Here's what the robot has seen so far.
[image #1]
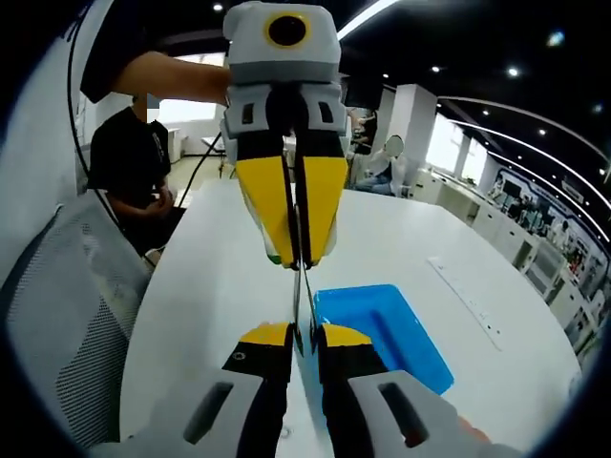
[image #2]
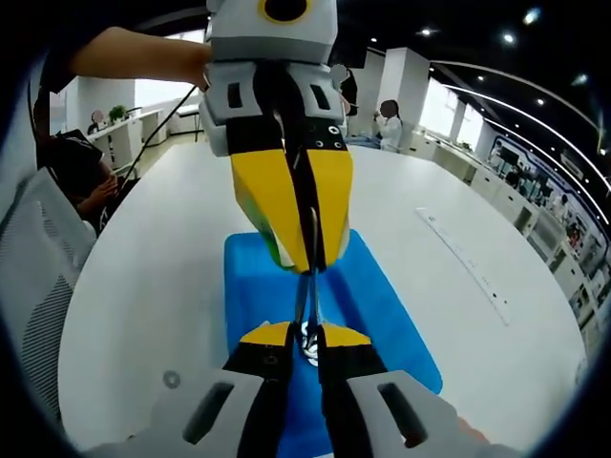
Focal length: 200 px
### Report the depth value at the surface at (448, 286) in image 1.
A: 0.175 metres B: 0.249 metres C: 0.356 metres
C

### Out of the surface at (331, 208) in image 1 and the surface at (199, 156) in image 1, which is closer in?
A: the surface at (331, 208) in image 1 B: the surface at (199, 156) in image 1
A

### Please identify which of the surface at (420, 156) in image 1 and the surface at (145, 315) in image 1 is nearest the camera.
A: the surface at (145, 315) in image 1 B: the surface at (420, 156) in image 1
A

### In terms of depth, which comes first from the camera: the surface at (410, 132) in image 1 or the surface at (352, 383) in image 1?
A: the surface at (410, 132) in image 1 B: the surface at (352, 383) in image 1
B

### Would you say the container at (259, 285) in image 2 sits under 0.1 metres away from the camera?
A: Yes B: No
B

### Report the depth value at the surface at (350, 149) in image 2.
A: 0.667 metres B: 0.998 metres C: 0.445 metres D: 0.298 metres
A

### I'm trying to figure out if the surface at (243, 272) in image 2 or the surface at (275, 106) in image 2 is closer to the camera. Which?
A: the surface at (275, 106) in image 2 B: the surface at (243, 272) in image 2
A

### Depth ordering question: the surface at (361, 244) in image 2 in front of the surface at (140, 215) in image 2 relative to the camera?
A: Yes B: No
A

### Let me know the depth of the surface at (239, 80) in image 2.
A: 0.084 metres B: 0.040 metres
A

